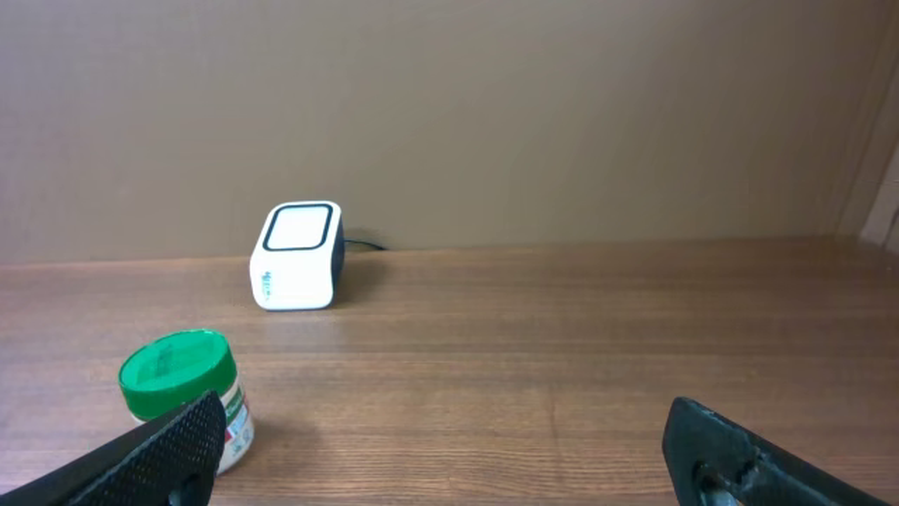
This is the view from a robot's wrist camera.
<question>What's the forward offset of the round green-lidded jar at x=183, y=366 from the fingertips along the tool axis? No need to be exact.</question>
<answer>16 cm</answer>
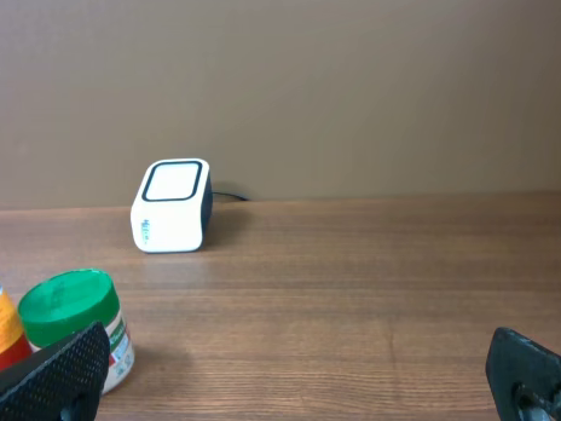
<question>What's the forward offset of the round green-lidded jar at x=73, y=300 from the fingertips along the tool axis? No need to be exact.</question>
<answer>16 cm</answer>
